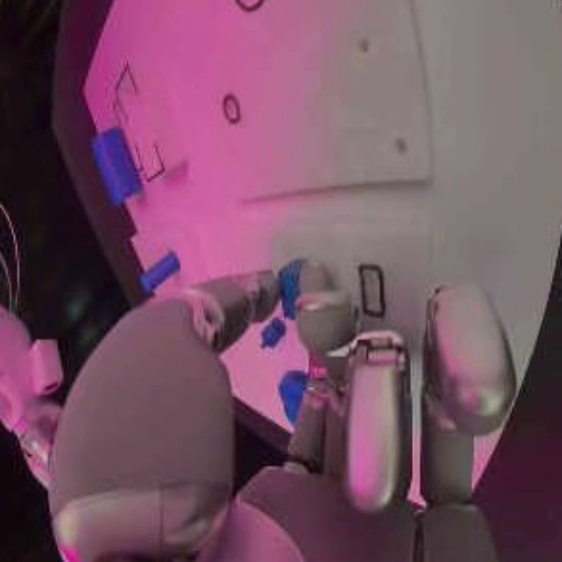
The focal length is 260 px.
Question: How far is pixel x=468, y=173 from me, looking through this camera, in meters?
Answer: 0.078 meters or so.

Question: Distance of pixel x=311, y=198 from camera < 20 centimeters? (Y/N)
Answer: Y.

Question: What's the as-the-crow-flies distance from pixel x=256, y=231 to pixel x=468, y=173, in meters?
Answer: Roughly 0.117 meters in a straight line.

